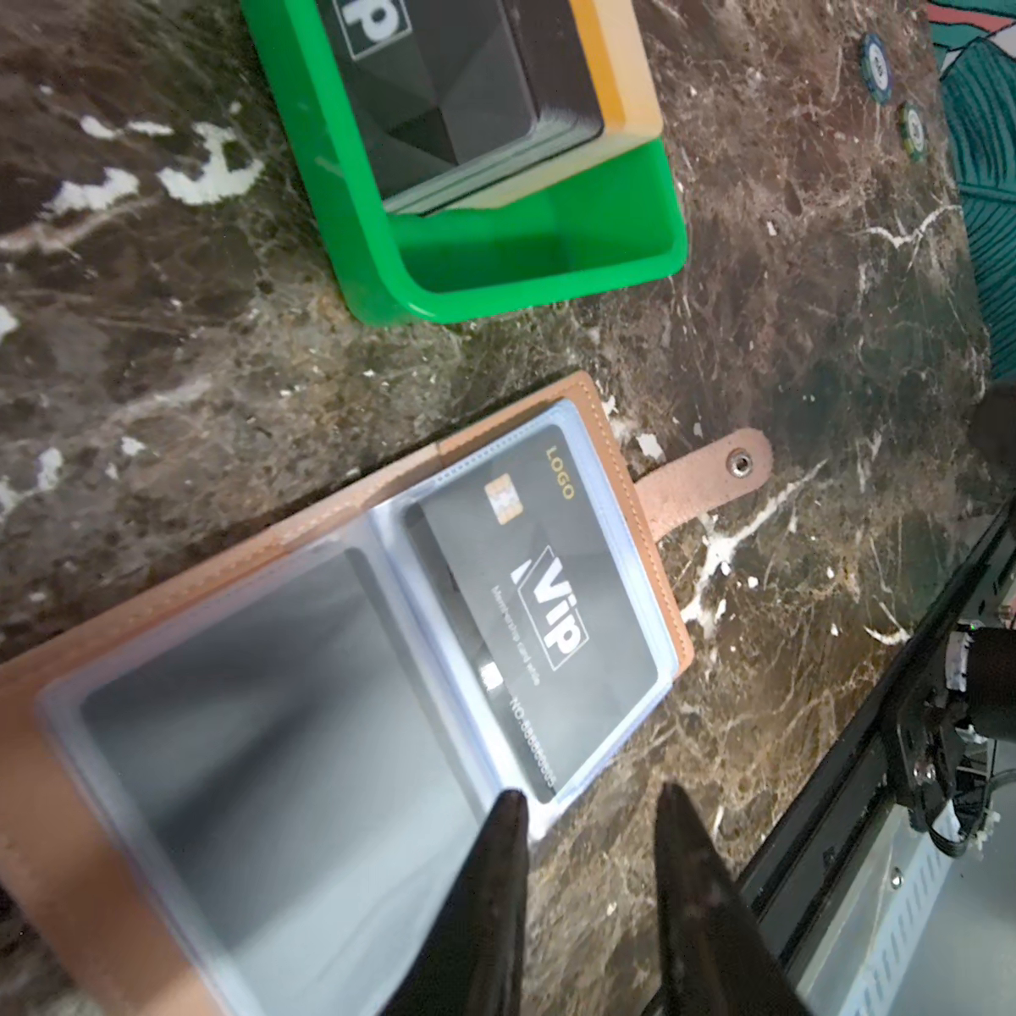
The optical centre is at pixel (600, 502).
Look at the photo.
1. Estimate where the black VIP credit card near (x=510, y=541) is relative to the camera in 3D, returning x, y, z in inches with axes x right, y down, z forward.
[-0.8, 0.5, 6.1]
